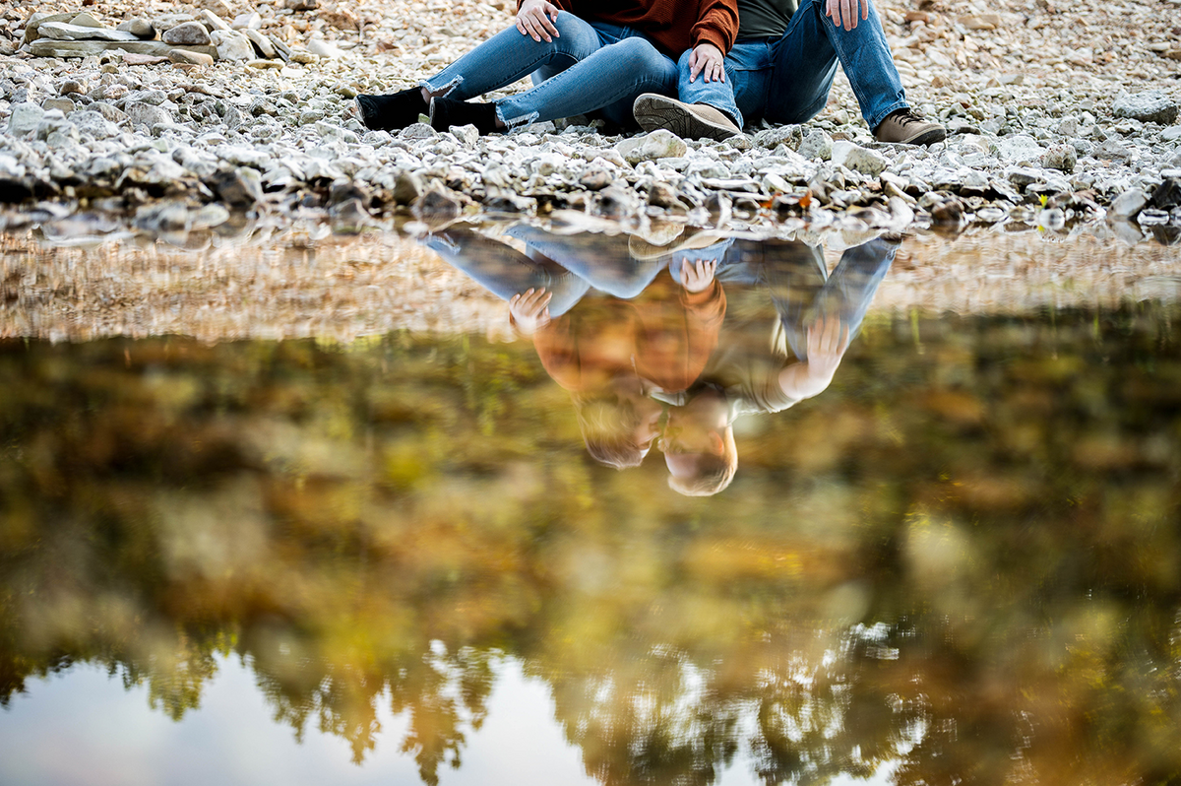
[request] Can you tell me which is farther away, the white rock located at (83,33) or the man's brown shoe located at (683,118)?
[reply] Measured from the camera, the farther of the white rock located at (83,33) and the man's brown shoe located at (683,118) is the white rock.
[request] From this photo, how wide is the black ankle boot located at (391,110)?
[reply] Width-wise, the black ankle boot located at (391,110) comes in at 0.09 meters.
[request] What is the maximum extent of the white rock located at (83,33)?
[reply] At full length, the white rock located at (83,33) measures close to 0.35 meters.
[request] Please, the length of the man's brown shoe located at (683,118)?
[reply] The span of the man's brown shoe located at (683,118) along its longest direction is 0.27 meters.
